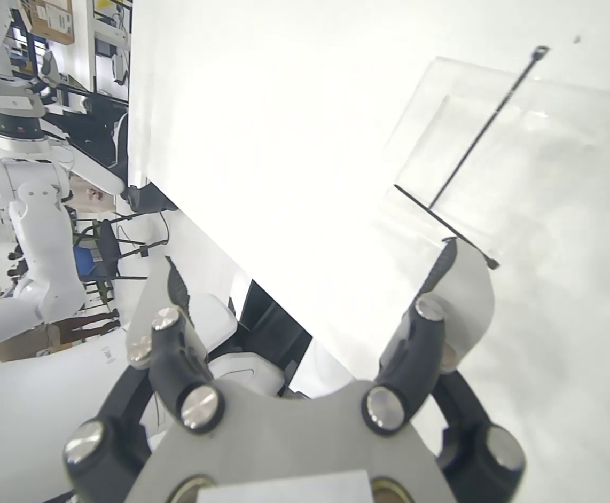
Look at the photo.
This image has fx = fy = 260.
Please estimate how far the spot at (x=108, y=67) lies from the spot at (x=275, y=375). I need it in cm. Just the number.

347.7

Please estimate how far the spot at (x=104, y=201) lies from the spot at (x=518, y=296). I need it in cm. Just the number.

319.9

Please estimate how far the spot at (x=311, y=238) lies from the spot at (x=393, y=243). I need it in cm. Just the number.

8.9

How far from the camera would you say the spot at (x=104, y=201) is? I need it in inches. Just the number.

94.8

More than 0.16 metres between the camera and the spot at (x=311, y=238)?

Yes

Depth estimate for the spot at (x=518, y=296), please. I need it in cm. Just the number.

16.1

